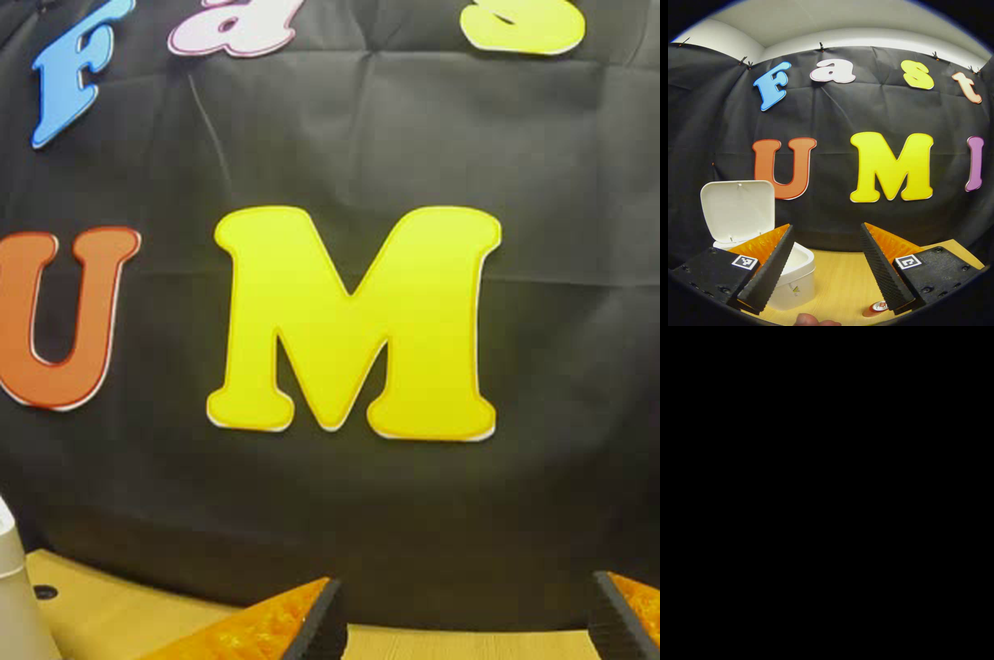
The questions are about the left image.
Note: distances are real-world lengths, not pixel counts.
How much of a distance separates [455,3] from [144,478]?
94.5 centimetres

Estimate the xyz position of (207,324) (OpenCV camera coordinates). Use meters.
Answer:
(-0.165, -0.008, 0.686)

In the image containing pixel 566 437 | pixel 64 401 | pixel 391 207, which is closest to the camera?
pixel 566 437

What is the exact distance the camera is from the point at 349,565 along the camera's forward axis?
641 mm

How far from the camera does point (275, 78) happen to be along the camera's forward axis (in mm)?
713

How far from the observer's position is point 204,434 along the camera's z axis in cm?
67.5

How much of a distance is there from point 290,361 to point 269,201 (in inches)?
9.57

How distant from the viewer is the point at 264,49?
2.388 feet

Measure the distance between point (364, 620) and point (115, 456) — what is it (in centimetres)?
44.6

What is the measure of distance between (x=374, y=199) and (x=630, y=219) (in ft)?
1.079

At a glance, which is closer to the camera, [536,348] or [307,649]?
[307,649]

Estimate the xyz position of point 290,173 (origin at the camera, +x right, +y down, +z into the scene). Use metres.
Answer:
(-0.062, -0.239, 0.685)

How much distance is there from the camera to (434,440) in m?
0.601

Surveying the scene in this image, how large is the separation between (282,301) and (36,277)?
1.520 feet

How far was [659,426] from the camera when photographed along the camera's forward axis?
52.9 centimetres

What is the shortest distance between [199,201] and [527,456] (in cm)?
58.3

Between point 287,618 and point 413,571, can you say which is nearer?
point 287,618

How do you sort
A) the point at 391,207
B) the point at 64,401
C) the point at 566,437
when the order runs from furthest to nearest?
the point at 64,401 > the point at 391,207 > the point at 566,437

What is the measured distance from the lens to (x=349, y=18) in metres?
0.722

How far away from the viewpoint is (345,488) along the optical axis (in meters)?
0.626

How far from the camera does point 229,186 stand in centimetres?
70.3

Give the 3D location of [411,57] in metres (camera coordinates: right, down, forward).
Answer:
(0.093, -0.463, 0.680)

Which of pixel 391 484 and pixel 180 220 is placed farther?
pixel 180 220
